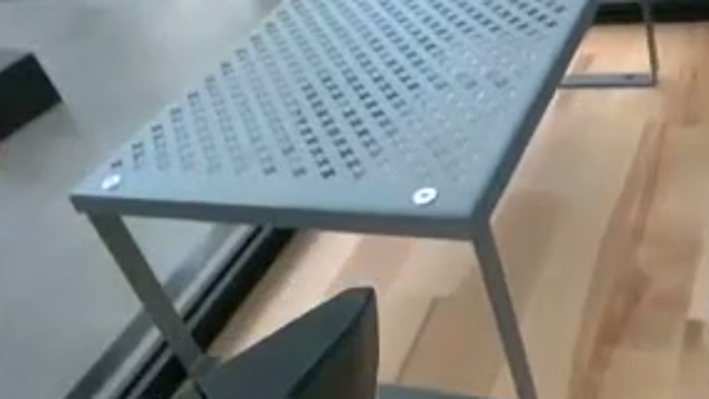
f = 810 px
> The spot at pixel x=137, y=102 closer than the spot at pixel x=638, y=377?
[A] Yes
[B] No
[B]
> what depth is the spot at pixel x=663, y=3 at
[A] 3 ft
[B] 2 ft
[B]
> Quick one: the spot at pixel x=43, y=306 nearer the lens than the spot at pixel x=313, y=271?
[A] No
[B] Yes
[A]
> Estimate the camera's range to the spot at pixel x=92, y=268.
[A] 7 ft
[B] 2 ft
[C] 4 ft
[A]
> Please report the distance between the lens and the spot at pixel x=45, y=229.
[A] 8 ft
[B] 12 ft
[A]
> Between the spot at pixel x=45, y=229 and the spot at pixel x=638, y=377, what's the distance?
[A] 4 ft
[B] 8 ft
[B]
